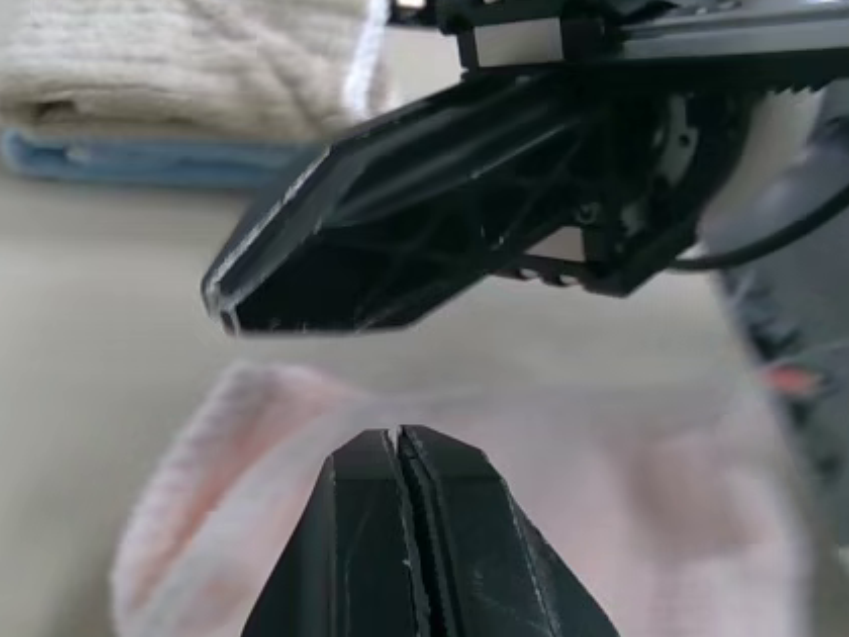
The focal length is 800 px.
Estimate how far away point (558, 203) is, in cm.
14.1
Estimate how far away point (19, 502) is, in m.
0.21
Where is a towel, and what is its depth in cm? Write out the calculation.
Pixel: (211, 33)
Edges: (16, 25), (384, 32)
Apparent span = sqrt((384 - 16)^2 + (32 - 25)^2) = 368 px
Real span ≈ 16.2 cm
Distance from the camera = focal length * real span / apparent span = 800 * 16.2 / 368 = 35.2 cm
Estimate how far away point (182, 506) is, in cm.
17.7
